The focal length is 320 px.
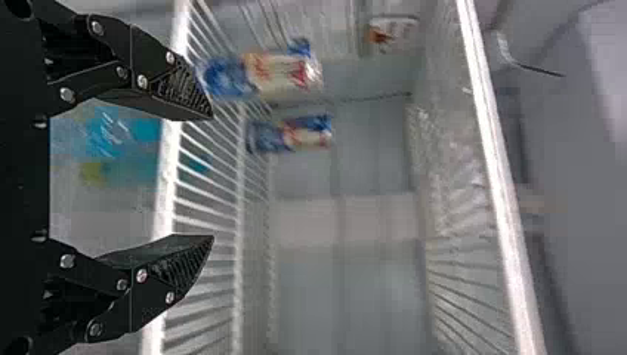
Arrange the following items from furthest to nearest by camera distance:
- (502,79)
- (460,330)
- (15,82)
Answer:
1. (502,79)
2. (460,330)
3. (15,82)

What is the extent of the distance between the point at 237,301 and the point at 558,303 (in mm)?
499

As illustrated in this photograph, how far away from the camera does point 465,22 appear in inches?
11.28

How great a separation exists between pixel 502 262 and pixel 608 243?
0.939ft

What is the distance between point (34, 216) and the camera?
0.083 meters

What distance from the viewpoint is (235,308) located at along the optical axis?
0.415 metres

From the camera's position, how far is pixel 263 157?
2.056 ft

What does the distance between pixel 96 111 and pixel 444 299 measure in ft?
1.725

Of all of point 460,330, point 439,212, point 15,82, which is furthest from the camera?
point 439,212

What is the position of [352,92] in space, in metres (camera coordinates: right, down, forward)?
(0.065, -0.159, 0.611)

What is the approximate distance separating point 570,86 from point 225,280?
543 millimetres

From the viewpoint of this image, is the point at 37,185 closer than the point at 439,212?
Yes

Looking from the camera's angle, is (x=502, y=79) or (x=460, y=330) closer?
(x=460, y=330)

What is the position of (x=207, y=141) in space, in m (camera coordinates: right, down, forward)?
(-0.129, -0.041, 0.374)

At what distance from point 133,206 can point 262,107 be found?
1.127ft

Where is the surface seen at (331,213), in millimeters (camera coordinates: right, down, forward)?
(25, 70, 601)

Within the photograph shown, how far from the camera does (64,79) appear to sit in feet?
0.318

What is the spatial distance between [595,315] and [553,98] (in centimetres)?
31.7

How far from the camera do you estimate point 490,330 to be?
0.291 metres

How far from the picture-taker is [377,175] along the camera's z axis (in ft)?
2.020

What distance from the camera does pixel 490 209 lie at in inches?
9.73

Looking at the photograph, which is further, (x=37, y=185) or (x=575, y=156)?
(x=575, y=156)

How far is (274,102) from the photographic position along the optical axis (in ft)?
2.048
